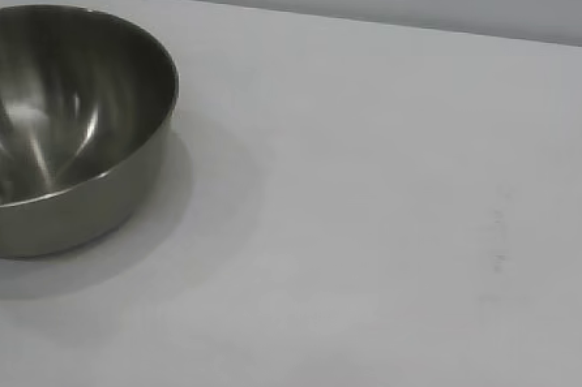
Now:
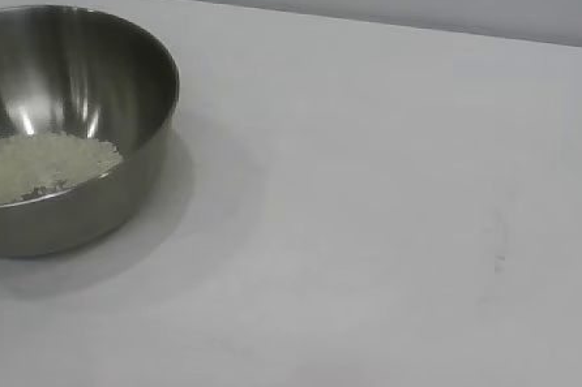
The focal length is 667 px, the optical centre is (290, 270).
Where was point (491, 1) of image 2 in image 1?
[490, 1]
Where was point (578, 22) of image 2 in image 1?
[578, 21]
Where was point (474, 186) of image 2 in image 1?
[474, 186]
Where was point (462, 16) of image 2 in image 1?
[462, 15]
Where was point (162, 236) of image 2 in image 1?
[161, 236]
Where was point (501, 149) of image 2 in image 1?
[501, 148]
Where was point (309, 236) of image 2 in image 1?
[309, 236]
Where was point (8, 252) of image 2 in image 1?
[7, 252]
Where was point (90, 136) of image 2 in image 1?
[89, 136]
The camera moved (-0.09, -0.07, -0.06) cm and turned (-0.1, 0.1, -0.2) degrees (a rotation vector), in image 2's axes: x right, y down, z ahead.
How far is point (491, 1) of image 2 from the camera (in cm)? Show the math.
Match in image 1: (490, 1)
Lens distortion: small
With the camera's turn undone = (490, 1) rotated by (0.1, -0.1, 0.2) degrees = (490, 0)
Parallax in x = 490 - 491 = -1 px, too small to triangulate
Depth: about 52.9 cm
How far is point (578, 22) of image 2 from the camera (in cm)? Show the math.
Match in image 1: (578, 21)
Lens distortion: small
With the camera's turn undone = (578, 21) rotated by (0.1, -0.1, 0.2) degrees = (578, 21)
Parallax in y = 21 - 22 = -1 px, too small to triangulate
Depth: about 52.5 cm
